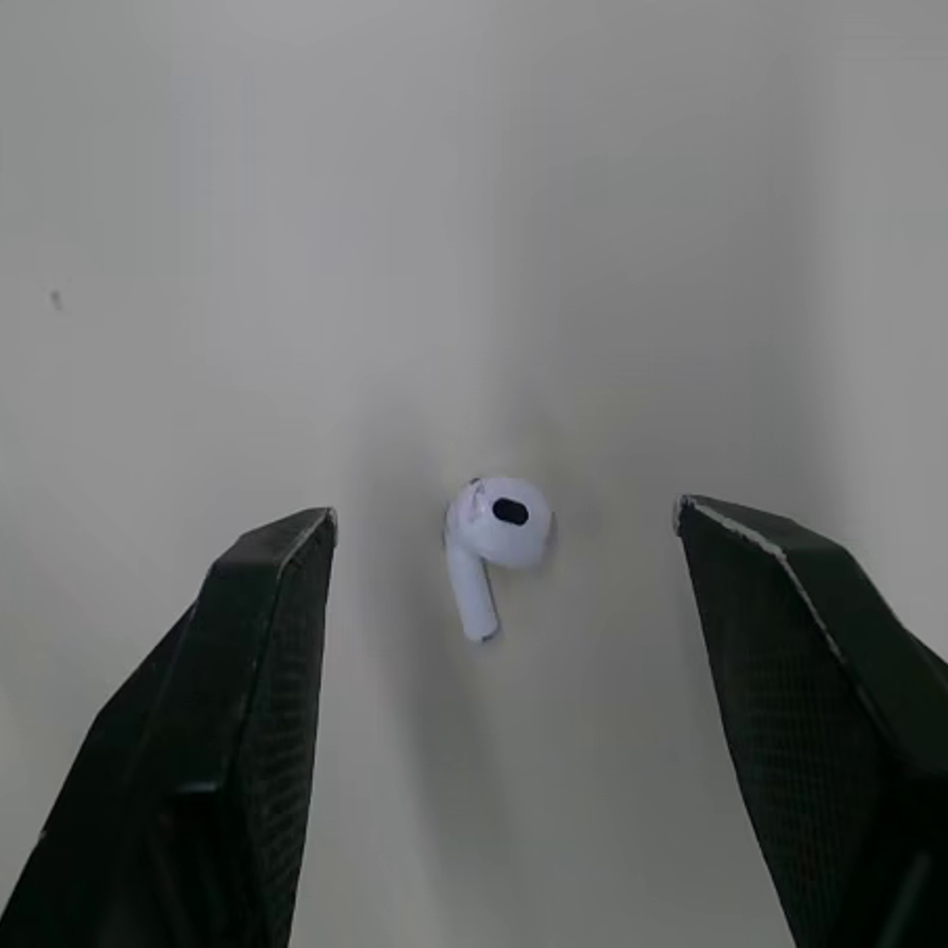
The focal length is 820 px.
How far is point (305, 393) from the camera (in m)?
0.14
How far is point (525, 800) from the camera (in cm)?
14.4
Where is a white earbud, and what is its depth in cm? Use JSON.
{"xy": [498, 519], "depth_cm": 13.6}
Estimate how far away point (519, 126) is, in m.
0.13
